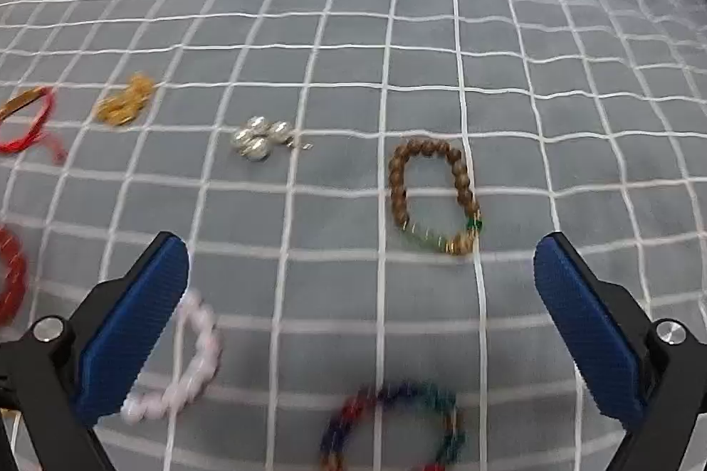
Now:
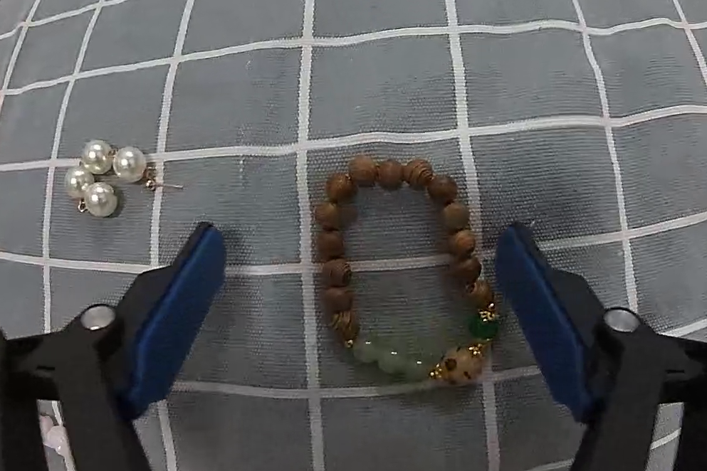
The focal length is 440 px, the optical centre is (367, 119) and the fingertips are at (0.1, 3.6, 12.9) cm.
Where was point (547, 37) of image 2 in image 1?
[511, 96]
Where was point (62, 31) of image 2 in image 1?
[214, 56]
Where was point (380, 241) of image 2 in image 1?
[421, 179]
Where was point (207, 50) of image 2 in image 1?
[326, 83]
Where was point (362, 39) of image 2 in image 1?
[414, 88]
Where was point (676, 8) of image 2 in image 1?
[591, 87]
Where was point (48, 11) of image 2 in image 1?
[200, 42]
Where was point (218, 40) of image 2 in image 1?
[333, 79]
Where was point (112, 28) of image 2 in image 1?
[257, 61]
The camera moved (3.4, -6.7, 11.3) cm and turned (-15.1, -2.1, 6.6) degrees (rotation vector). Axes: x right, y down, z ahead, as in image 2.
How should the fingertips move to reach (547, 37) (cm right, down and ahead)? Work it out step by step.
Match in image 1: (511, 96)
Lens distortion: large, but it mostly cancels out here
Corrected for the turn = (511, 96) rotated by (15.1, 2.1, -6.6) degrees = (527, -45)
Disparity in y = -45 - 37 = -82 px
Pixels from centre = -45 - 119 = -164 px
Depth = (focal length * move down - pixels from centre * move ahead) / disparity = (440 * (-6.7) - (-164) * 11.3) / (-82) = (-2948 - (-1853.2)) / (-82) = -1094.8 / (-82) = 13.4 cm
Right of the camera: about 5.9 cm
Down from the camera: about -2.7 cm
Offset = (right, down, depth) - fingertips = (5.9, -2.7, 13.4) - (0.1, 3.6, 12.9) = (5.8, -6.3, 0.5) cm
Is that point where the fingertips would close? no
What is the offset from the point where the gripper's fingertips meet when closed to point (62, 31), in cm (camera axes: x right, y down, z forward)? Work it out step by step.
Match in image 1: (214, 56)
Lens distortion: too large to triangulate
Depth by eye: about 15.9 cm
Right of the camera: about -13.6 cm
Down from the camera: about -3.9 cm
Offset = (right, down, depth) - fingertips = (-13.6, -3.9, 15.9) - (0.1, 3.6, 12.9) = (-13.7, -7.5, 3.0) cm
Is that point where the fingertips would close? no
